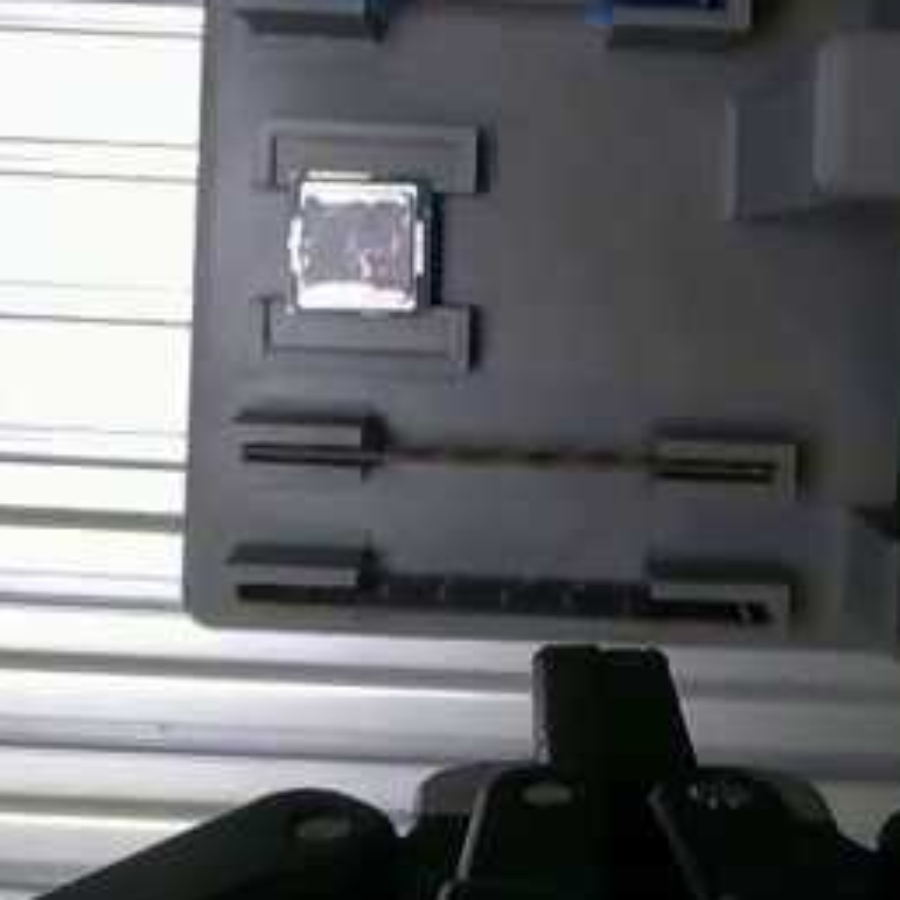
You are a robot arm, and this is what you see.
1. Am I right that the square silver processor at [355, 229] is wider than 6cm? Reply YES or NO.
NO
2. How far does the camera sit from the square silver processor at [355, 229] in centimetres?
35.7cm
